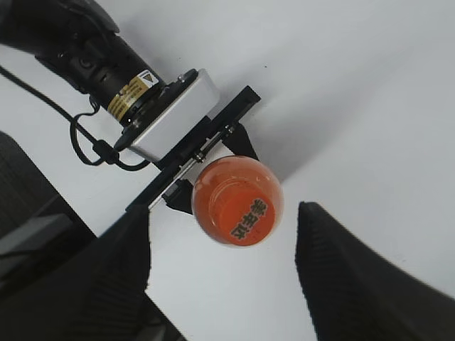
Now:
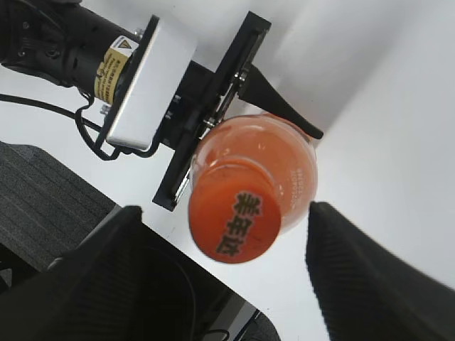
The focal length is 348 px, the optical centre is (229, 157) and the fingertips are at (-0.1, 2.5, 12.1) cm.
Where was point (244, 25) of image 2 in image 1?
[240, 94]
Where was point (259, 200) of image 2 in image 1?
[265, 206]
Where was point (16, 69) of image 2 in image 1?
[46, 65]
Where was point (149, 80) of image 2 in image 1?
[179, 113]
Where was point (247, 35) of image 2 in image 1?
[240, 101]
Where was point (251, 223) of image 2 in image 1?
[257, 219]
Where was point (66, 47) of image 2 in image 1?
[99, 63]
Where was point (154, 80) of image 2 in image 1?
[184, 113]
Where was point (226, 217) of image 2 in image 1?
[244, 212]
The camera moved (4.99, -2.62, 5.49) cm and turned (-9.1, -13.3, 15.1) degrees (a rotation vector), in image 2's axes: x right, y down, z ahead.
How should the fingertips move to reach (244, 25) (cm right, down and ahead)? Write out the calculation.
In image 1: (240, 94)
Lens distortion: small
Without the rotation = (240, 94) rotated by (9.1, 13.3, -15.1) degrees = (298, 20)
Disparity in x = 298 − 244 = 54 px
Pixels from centre = 298 − 229 = 69 px
Depth = (focal length × move right − pixels from centre × move ahead) ÷ disparity = (348 × 4.99 − 69 × 5.49) ÷ 54 = (1736.52 − 378.81) ÷ 54 = 1357.71 ÷ 54 = 25.1 cm
Right of the camera = (x − centre x) × depth ÷ focal length = (244 − 229) × 25.1 ÷ 348 = 1.1 cm
Down from the camera = (y − centre y) × depth ÷ focal length = (25 − 157) × 25.1 ÷ 348 = -9.5 cm
Offset = (right, down, depth) − fingertips = (1.1, -9.5, 25.1) − (-0.1, 2.5, 12.1) = (1.2, -12.0, 13.0) cm
Between the fingers? no
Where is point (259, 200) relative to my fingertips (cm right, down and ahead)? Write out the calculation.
In image 1: (265, 206)
Lens distortion: small
Without the rotation = (265, 206) rotated by (9.1, 13.3, -15.1) degrees = (354, 129)
Disparity in x = 354 − 259 = 95 px
Pixels from centre = 354 − 229 = 125 px
Depth = (focal length × move right − pixels from centre × move ahead) ÷ disparity = (348 × 4.99 − 125 × 5.49) ÷ 95 = (1736.52 − 686.25) ÷ 95 = 1050.27 ÷ 95 = 11.1 cm
Right of the camera = (x − centre x) × depth ÷ focal length = (259 − 229) × 11.1 ÷ 348 = 1.0 cm
Down from the camera = (y − centre y) × depth ÷ focal length = (200 − 157) × 11.1 ÷ 348 = 1.4 cm
Offset = (right, down, depth) − fingertips = (1.0, 1.4, 11.1) − (-0.1, 2.5, 12.1) = (1.1, -1.1, -1.0) cm
Between the fingers? maybe
